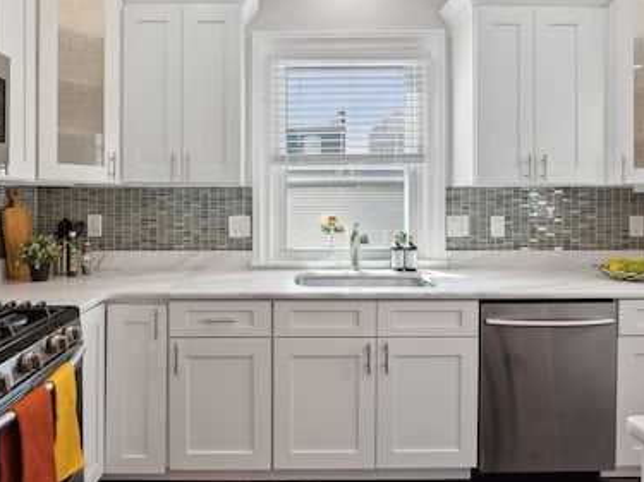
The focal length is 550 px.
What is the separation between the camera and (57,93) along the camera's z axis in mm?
2329

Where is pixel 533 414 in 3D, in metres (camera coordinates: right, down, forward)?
(0.92, 0.75, 2.57)

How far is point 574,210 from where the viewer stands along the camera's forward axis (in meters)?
3.22

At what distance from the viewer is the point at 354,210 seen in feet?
10.6

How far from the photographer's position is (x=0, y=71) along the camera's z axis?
68.3 inches

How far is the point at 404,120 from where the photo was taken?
3173 mm

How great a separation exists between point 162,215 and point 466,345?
1.71m

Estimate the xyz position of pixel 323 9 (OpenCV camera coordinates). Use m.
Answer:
(0.01, -1.32, 3.04)

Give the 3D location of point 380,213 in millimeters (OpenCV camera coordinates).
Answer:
(330, -167, 3226)

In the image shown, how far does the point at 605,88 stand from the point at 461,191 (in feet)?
2.88

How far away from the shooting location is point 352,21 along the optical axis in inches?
121

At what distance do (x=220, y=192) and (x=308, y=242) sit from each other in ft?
1.92

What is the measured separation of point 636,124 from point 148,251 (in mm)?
2596

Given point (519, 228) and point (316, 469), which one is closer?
point (316, 469)

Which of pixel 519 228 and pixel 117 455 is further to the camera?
pixel 519 228

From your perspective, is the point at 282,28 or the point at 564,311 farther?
the point at 282,28

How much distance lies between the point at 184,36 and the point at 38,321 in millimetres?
1566

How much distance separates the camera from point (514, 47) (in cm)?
281

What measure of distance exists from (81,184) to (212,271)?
0.82 meters

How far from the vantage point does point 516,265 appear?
3201 mm

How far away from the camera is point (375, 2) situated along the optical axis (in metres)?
3.07
